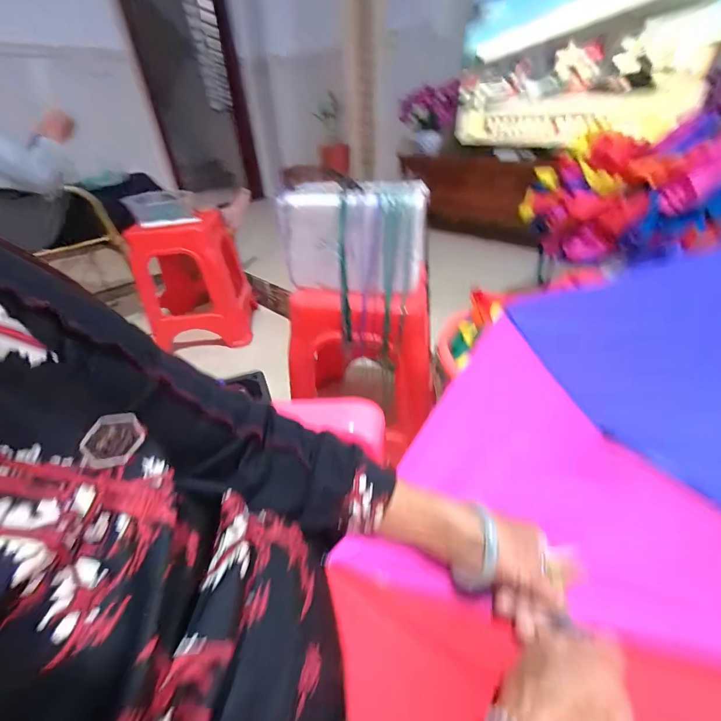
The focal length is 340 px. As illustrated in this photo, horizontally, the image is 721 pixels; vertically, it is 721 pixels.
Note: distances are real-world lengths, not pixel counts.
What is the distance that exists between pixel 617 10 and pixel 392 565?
209.1 cm

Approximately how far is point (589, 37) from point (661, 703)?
7.227 feet

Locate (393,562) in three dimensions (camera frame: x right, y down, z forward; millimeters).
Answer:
(32, 196, 327)

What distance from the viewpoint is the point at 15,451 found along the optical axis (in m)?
0.163

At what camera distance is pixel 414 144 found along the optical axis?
89.34 inches

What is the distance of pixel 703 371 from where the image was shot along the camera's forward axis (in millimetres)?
421

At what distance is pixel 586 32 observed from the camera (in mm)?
1457

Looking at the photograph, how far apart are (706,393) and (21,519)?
646mm

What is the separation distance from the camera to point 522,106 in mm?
1854

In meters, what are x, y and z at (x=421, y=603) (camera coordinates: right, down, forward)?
(0.057, 0.225, 0.313)

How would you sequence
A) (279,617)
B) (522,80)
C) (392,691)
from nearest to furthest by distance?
(279,617) → (392,691) → (522,80)

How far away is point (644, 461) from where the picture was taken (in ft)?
1.379

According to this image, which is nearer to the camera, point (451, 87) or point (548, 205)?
point (548, 205)

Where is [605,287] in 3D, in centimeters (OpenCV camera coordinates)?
(32.3, -9.6, 44.5)

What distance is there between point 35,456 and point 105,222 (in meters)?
1.277

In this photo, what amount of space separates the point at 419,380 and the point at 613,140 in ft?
2.714

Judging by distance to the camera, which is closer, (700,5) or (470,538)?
(470,538)

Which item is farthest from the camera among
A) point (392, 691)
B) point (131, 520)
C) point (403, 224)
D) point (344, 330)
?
point (344, 330)

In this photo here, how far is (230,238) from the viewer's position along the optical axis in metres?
1.454

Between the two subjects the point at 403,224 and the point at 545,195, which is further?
the point at 545,195

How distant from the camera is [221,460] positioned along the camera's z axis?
11.17 inches

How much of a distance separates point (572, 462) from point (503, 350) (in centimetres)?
16.1

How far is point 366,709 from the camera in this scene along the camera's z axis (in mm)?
261
